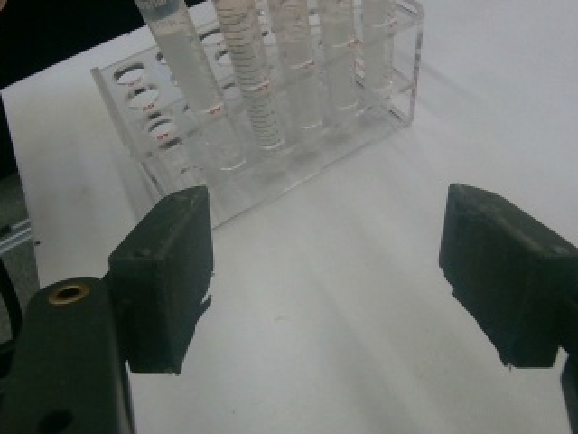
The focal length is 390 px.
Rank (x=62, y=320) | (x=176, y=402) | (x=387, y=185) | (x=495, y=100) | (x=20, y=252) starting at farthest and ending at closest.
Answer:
(x=20, y=252) → (x=495, y=100) → (x=387, y=185) → (x=176, y=402) → (x=62, y=320)

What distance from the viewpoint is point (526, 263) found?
0.231 feet

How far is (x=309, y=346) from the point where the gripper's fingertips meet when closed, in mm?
80

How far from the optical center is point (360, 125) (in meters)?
0.228

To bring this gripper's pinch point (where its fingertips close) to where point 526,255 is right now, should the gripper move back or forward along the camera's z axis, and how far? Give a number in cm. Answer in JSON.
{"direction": "back", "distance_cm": 4.2}

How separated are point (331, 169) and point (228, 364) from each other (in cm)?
12.2

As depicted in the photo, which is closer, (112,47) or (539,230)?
(539,230)

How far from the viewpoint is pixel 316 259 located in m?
0.200

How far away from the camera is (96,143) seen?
0.288m

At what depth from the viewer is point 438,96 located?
255 millimetres

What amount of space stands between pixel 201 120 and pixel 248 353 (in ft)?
0.350

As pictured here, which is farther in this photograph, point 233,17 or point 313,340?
point 313,340

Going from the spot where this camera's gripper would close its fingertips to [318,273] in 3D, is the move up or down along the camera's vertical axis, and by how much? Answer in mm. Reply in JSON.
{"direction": "down", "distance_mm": 20}

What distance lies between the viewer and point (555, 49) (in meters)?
0.262

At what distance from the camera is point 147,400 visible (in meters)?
0.175

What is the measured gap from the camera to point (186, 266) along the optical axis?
0.085 meters

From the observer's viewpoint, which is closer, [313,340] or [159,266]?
[159,266]

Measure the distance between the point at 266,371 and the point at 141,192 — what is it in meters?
0.142

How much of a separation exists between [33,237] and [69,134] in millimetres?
92

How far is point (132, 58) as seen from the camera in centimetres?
20.9

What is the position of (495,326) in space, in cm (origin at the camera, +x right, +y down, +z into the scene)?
(4.3, 2.3, 8.1)

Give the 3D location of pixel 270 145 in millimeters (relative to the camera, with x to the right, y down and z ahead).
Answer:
(-10, -37, 206)

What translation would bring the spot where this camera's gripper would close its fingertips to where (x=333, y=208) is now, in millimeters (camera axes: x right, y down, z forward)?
(13, -13, 104)

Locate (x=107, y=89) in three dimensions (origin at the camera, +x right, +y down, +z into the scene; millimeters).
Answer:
(-89, -62, 193)

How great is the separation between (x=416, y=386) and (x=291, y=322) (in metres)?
0.060

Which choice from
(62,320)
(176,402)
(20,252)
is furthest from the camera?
(20,252)

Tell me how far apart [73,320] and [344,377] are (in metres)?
0.127
